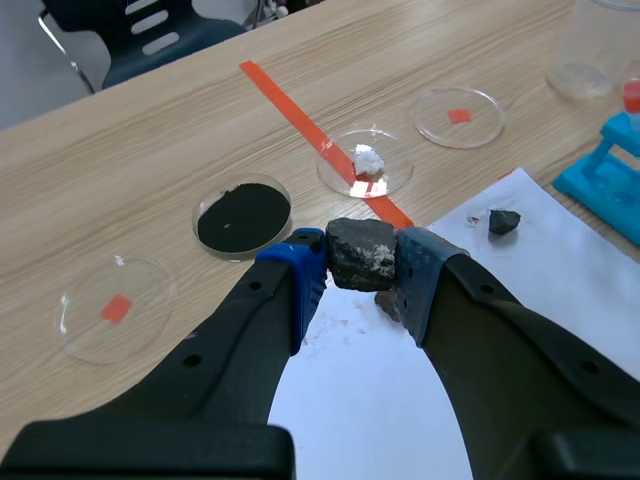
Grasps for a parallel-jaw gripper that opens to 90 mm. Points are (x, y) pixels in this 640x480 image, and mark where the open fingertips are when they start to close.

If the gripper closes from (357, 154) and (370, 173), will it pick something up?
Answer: No

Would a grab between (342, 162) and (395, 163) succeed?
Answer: Yes

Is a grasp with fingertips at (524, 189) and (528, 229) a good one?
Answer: No

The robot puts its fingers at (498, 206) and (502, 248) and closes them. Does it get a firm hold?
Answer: Yes

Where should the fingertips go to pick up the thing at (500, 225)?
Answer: [[475, 215], [526, 237]]

